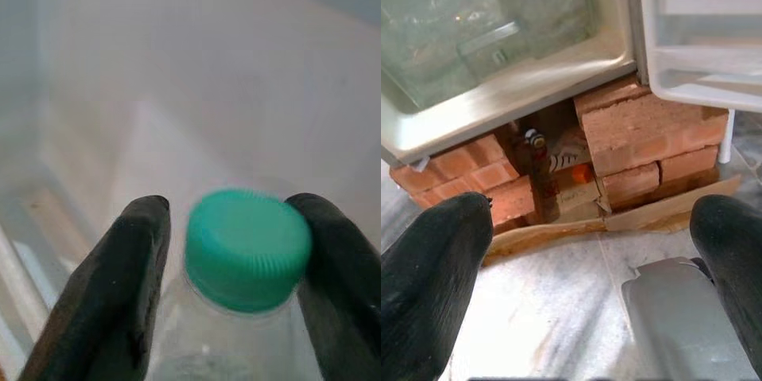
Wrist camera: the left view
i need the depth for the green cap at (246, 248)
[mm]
73 millimeters

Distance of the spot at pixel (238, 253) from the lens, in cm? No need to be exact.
7 centimeters

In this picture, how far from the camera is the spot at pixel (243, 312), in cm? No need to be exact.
8 centimeters

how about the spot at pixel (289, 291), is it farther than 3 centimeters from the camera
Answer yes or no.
Yes

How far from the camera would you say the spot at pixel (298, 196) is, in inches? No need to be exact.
4 inches

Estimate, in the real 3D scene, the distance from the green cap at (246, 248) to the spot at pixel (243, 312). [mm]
18 millimeters

